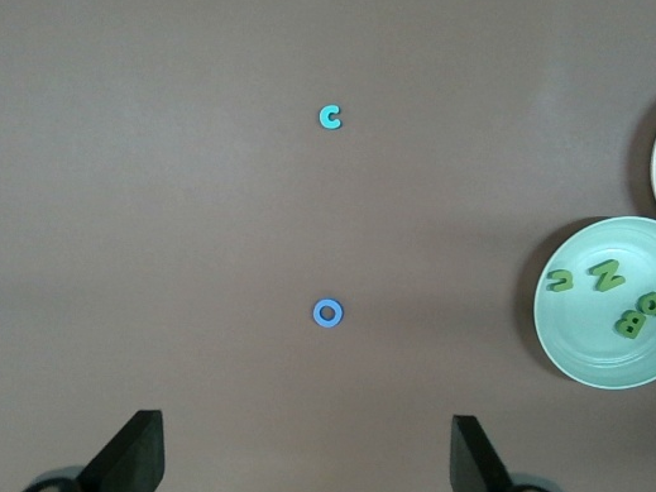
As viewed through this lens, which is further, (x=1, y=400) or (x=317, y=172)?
(x=1, y=400)

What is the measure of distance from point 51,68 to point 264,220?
282 mm

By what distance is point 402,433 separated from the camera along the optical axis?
0.585 meters

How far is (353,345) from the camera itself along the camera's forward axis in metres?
0.572

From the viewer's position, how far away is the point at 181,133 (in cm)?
54.4

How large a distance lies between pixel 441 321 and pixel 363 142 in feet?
0.736

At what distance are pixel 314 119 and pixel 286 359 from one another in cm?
27.6

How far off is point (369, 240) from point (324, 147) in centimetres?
11.6

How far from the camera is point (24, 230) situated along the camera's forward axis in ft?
1.836

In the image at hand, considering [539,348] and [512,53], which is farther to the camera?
[539,348]

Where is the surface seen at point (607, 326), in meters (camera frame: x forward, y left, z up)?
(0.558, -0.325, -0.094)

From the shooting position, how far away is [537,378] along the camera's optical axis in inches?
22.58

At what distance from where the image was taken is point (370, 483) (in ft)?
1.947

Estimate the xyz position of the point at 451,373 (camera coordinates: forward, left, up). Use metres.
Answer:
(0.574, -0.147, -0.151)

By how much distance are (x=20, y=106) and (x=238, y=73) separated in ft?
0.794

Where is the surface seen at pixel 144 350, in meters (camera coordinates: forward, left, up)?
(0.576, 0.215, -0.123)

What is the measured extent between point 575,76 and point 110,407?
65.5 cm

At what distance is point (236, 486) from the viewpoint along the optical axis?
597 millimetres

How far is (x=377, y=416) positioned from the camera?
1.911ft

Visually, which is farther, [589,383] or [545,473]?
[545,473]

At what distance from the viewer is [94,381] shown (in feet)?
1.908
